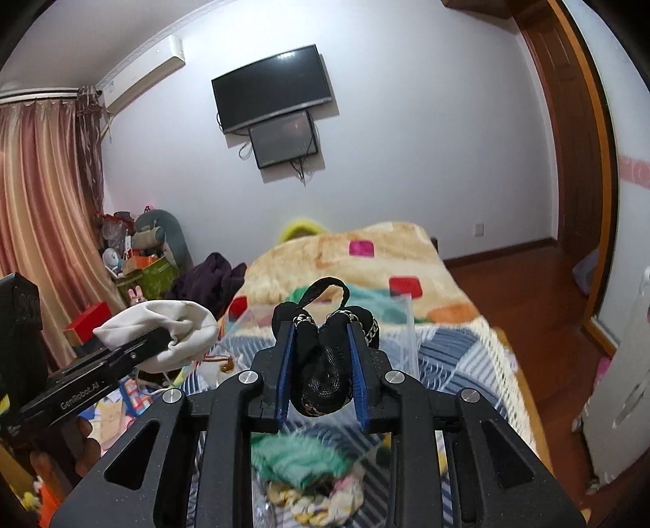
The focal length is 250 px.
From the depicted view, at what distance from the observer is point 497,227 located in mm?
1507

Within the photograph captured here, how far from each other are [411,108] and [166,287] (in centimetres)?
200.7

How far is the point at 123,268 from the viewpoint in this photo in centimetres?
134.3

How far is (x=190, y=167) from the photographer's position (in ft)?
4.967

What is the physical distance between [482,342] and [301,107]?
4.856 feet

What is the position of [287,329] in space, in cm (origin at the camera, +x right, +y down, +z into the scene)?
(-1.3, 2.6, 10.8)

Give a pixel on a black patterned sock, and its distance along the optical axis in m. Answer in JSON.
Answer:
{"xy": [325, 358], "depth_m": 0.111}

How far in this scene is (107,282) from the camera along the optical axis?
53.26 inches

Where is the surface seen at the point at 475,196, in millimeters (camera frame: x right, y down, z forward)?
(1094, -511, 1438)

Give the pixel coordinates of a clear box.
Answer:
(410,333)

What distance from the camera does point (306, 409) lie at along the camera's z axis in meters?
0.098

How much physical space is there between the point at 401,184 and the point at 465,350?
1.403 metres

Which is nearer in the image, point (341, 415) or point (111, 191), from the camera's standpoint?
point (341, 415)

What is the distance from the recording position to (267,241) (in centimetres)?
170.2

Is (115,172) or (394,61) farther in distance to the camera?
(115,172)

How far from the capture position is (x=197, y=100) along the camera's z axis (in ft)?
4.299

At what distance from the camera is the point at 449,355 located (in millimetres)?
276

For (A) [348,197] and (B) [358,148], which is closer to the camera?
(B) [358,148]

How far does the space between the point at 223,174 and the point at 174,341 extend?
5.307 feet
